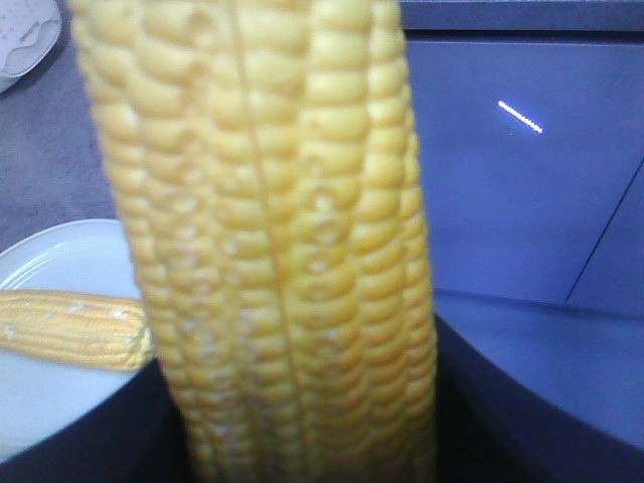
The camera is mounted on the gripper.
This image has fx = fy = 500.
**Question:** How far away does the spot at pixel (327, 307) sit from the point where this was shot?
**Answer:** Approx. 2.9 inches.

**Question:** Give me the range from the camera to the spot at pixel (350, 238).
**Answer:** Approx. 2.9 inches.

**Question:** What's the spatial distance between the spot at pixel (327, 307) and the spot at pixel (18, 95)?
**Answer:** Approx. 23.4 inches.

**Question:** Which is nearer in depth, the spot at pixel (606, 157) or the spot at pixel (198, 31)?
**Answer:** The spot at pixel (198, 31).

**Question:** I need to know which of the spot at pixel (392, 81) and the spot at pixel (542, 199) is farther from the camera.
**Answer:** The spot at pixel (542, 199).

